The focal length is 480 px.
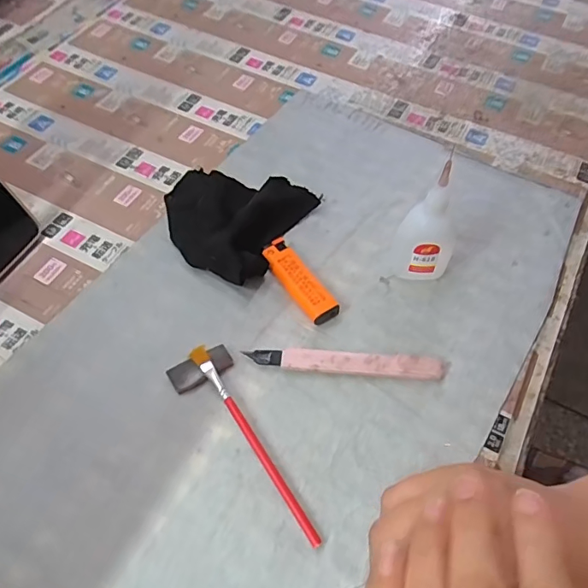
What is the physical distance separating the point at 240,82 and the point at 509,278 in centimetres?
34.5

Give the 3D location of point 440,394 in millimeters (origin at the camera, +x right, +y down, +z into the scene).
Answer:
(101, 70, 326)

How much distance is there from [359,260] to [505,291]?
0.387ft

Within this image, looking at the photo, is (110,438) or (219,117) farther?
(219,117)

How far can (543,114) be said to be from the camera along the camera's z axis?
1.642 feet

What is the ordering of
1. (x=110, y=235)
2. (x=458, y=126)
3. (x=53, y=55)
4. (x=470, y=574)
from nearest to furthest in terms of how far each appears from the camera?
(x=470, y=574), (x=110, y=235), (x=458, y=126), (x=53, y=55)

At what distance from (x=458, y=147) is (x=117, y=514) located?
426 millimetres

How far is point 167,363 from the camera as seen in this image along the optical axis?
0.339 metres

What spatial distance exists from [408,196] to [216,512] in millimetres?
307

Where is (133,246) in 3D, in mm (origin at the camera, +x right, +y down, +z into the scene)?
(-131, -37, 407)

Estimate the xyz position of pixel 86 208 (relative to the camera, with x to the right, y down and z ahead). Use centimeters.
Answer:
(-17.9, -7.2, 43.4)

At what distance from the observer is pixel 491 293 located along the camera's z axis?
378mm

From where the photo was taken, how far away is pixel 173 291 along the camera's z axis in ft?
1.238

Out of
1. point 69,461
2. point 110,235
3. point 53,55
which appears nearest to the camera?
point 69,461

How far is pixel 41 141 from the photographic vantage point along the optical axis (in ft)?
1.588

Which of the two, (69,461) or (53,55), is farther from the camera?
(53,55)

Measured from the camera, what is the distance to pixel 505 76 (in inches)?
21.05

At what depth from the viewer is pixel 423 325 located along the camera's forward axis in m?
0.361

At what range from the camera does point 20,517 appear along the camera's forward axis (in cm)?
28.2

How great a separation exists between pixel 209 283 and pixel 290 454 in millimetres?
150

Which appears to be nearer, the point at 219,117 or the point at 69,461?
the point at 69,461

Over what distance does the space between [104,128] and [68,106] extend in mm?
54

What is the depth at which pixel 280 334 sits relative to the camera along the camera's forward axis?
0.356m
